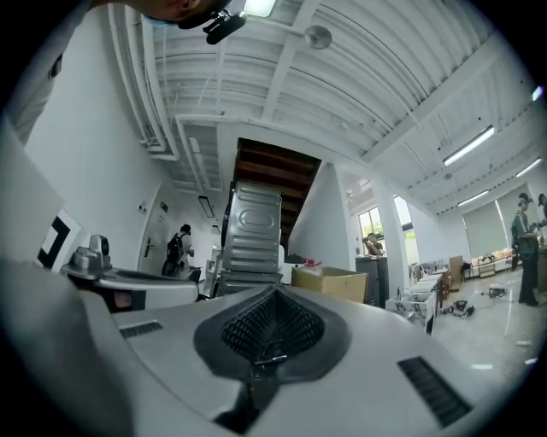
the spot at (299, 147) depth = 152 centimeters
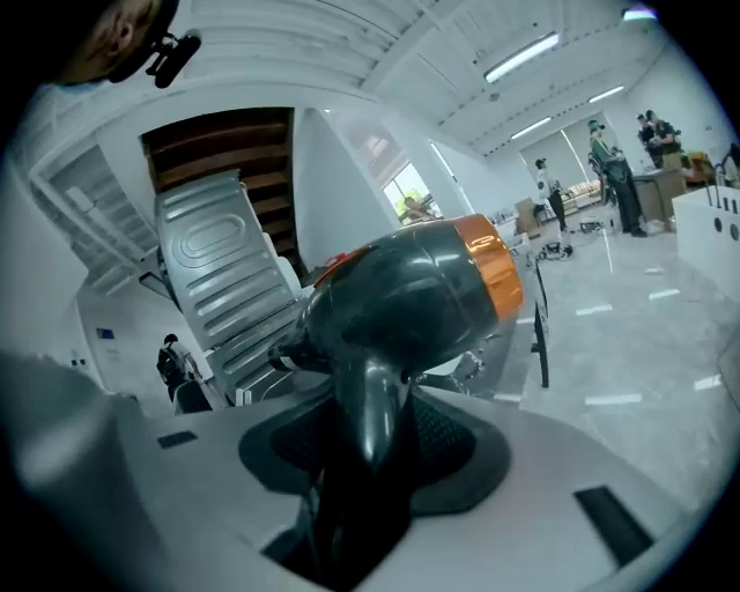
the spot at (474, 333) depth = 7 centimeters
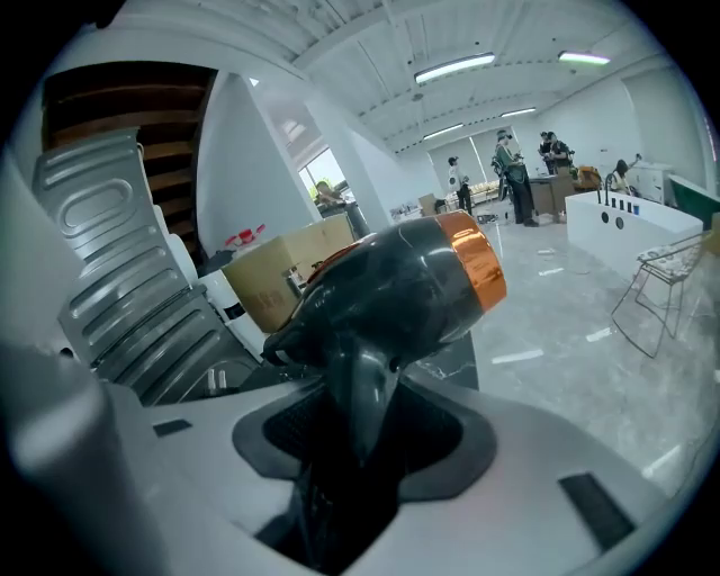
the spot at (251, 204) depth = 110 centimeters
